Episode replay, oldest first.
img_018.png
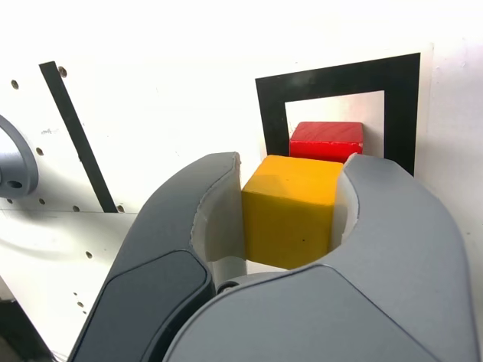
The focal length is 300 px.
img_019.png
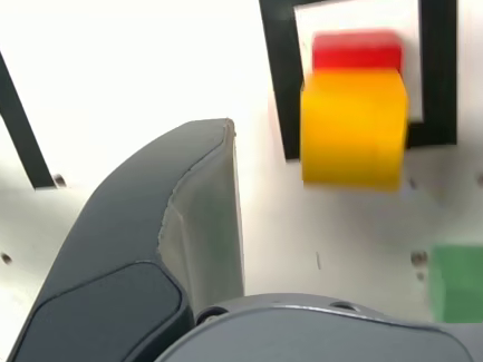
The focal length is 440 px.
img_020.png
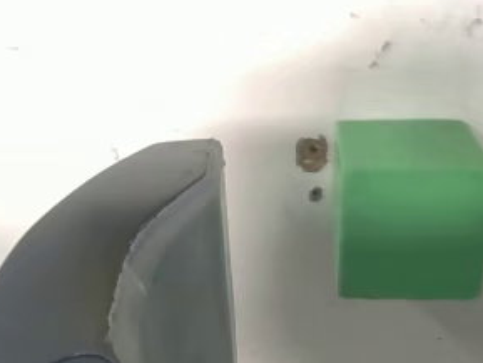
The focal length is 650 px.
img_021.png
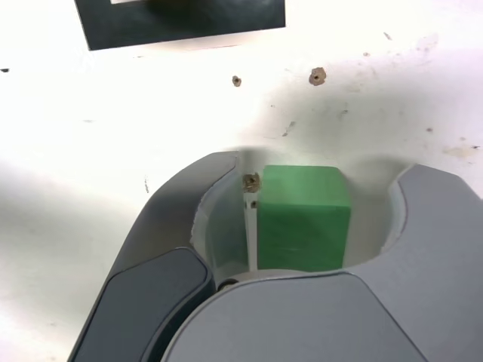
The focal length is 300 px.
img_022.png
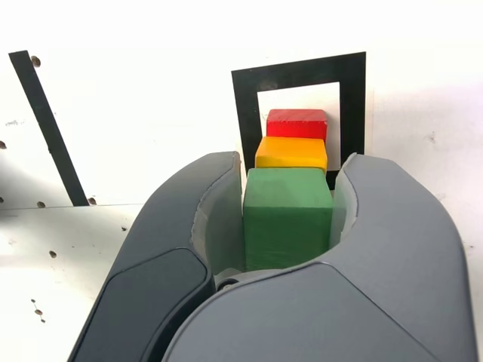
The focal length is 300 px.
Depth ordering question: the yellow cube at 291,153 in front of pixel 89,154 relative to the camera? yes
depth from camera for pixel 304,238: 5.0 inches
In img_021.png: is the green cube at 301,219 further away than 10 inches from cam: no
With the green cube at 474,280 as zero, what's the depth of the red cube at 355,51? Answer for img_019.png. -2.1 inches
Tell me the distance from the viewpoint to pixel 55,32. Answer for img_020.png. 7.9 inches
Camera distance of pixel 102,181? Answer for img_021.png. 7.1 inches
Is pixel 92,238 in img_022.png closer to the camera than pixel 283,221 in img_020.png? no
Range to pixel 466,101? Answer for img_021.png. 5.3 inches
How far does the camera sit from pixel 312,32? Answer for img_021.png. 5.1 inches
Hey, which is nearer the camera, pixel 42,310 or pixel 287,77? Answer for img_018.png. pixel 287,77
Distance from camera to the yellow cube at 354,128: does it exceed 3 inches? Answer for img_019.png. yes
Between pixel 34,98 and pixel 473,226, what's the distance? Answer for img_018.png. 14.6 inches
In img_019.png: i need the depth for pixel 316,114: 6.8 inches
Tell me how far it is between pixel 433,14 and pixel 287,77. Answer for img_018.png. 3.3 inches
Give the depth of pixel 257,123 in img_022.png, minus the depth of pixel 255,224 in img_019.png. -2.2 inches
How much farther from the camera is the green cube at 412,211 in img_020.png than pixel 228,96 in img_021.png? 0.9 inches
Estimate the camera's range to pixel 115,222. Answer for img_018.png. 12.4 inches
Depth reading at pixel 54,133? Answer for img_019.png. 11.5 inches
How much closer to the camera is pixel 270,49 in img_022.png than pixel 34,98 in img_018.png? 2.4 inches
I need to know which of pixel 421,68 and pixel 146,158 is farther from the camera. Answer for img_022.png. pixel 146,158
